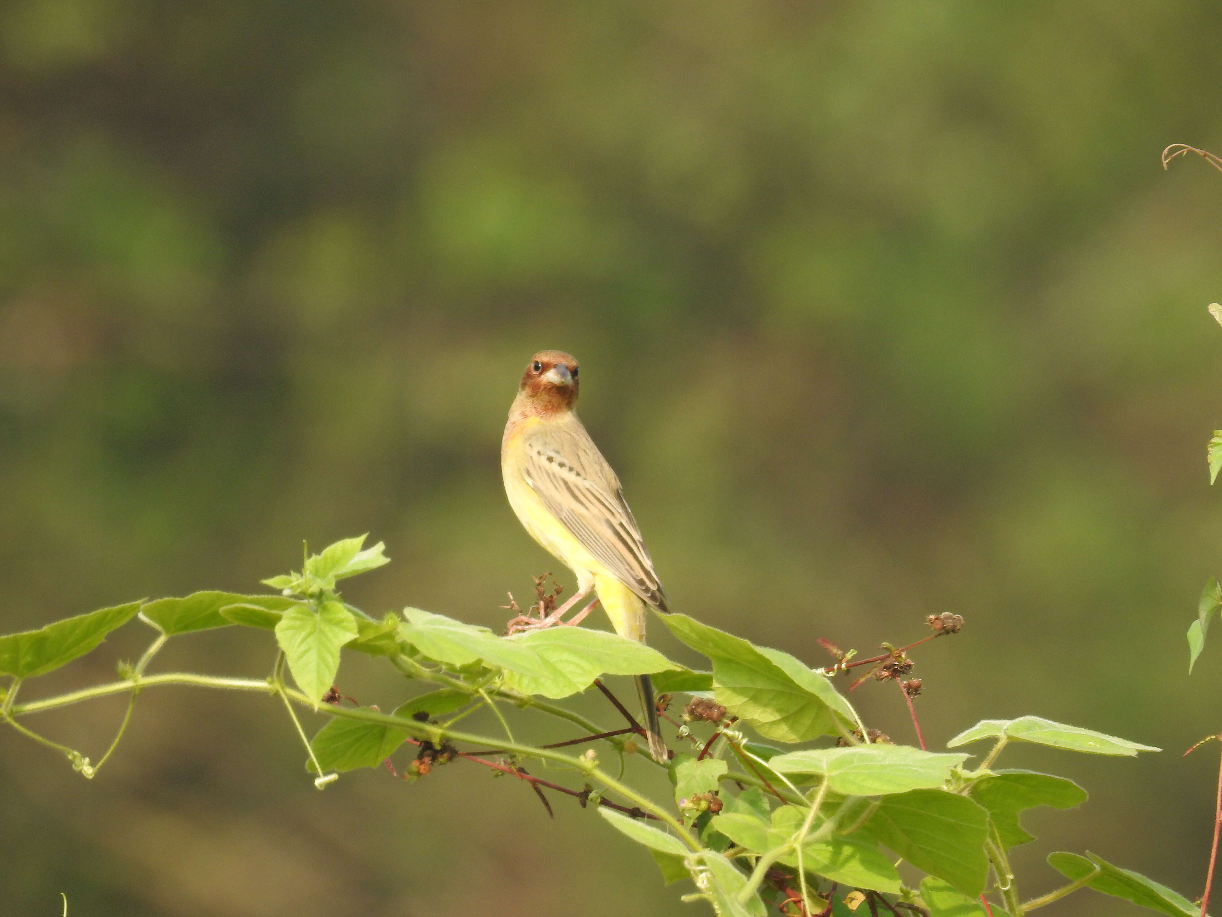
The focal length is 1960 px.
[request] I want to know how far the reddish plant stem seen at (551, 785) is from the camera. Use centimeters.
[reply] approx. 73.9 centimeters
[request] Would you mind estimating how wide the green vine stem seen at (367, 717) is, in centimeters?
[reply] approx. 0.4 centimeters
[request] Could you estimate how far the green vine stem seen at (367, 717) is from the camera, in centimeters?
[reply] approx. 71.9 centimeters
